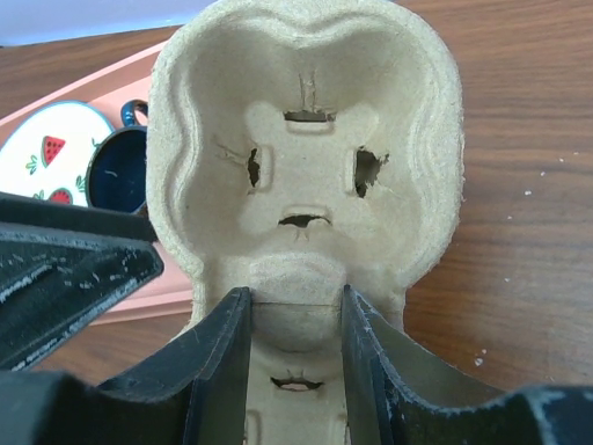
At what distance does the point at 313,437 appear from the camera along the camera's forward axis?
185mm

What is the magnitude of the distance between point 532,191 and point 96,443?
0.289m

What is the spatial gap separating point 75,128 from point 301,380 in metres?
0.377

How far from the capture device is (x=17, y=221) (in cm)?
19.0

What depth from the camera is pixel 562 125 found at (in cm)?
27.8

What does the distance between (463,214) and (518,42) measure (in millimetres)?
121

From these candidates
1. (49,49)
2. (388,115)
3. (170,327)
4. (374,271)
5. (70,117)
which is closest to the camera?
(374,271)

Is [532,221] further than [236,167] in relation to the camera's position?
Yes

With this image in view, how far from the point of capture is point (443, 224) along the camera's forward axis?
147mm

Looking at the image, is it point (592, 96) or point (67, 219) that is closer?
point (67, 219)

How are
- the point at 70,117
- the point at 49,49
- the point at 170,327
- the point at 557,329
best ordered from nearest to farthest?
the point at 557,329
the point at 170,327
the point at 70,117
the point at 49,49

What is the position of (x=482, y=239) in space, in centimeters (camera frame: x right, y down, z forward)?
(11.7, 1.1, 28.4)

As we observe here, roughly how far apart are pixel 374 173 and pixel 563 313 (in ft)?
0.524

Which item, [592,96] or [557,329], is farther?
[592,96]

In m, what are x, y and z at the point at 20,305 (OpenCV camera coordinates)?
(-0.092, 0.027, 0.149)

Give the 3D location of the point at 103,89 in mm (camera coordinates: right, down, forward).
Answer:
(-188, -129, 450)

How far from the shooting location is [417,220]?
0.151 m

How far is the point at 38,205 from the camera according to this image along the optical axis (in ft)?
0.633

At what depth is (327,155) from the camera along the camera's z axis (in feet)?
0.624

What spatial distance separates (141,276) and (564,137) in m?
0.257

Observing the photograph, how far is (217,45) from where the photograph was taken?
0.162 metres

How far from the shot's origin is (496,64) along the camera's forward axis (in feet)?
1.004

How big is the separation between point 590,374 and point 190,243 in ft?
0.749
